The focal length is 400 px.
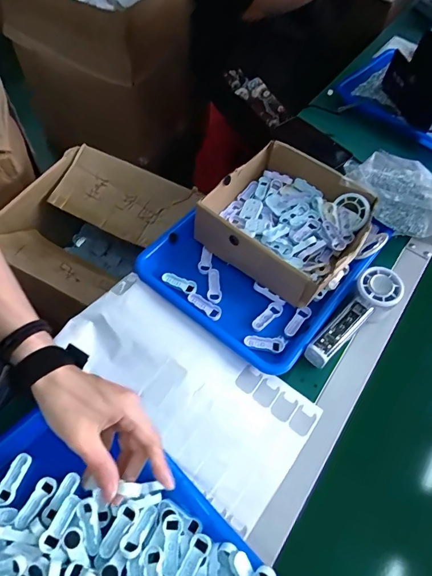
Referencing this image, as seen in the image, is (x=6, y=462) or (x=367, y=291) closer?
(x=6, y=462)

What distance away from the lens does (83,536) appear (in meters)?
0.390

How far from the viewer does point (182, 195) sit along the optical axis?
3.116 feet

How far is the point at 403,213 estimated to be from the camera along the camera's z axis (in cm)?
59.3

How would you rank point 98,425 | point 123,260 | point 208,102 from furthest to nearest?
point 208,102, point 123,260, point 98,425

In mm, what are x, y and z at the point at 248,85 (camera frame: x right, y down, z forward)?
(82, -512, 1005)

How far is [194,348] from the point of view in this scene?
0.507 meters

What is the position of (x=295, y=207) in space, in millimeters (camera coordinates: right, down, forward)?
(122, -123, 610)

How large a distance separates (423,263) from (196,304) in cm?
36.5

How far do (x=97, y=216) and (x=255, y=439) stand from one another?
683 millimetres

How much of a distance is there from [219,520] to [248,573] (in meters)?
0.051

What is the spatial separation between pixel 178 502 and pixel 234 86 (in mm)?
968

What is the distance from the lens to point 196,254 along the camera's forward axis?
22.95 inches

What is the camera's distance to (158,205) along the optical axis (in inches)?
37.76

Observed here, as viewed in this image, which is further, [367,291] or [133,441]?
[367,291]

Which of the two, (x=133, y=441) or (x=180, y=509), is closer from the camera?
(x=133, y=441)

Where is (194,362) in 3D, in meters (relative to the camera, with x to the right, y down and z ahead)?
(-0.027, 0.093, 0.494)

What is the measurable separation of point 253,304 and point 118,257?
0.635 m

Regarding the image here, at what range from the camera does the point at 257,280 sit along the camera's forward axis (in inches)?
21.79

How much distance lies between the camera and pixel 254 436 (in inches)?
18.19

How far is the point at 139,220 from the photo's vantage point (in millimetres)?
958

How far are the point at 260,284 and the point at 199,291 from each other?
8.6 cm

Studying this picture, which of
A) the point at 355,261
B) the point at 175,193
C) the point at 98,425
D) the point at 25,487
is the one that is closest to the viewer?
the point at 98,425
